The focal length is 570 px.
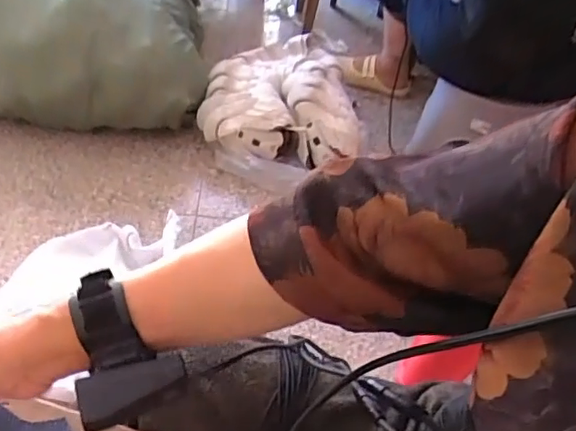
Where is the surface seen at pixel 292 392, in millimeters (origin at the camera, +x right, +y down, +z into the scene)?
(4, 149, 471)

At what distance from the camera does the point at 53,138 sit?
135.9 cm

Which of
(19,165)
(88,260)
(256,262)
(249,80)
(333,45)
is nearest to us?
(256,262)

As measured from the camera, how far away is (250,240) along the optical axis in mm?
356

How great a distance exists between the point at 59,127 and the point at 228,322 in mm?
1141

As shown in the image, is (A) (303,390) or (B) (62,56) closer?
(A) (303,390)

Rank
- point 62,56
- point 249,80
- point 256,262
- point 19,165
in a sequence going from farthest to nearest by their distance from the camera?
point 249,80 > point 19,165 > point 62,56 > point 256,262

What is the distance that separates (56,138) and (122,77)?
0.910ft

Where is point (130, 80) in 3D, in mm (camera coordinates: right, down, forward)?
(-339, -289, 1215)

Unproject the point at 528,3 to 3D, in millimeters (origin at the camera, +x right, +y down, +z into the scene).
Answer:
(468, -413, 1218)

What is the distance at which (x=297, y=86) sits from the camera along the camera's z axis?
1.338 metres

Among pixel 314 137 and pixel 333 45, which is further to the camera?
pixel 333 45

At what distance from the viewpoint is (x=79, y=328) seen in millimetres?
339

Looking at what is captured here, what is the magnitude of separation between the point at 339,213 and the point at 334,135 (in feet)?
3.238

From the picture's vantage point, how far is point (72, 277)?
1.002 m

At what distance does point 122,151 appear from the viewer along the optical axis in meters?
1.342

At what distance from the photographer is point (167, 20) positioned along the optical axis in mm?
1314

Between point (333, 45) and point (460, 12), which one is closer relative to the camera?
point (460, 12)

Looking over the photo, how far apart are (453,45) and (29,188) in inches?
37.94

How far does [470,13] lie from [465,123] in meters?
0.245

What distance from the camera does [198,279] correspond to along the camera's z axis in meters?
0.353

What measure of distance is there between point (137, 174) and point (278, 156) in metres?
0.335

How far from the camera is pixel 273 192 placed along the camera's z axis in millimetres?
1295
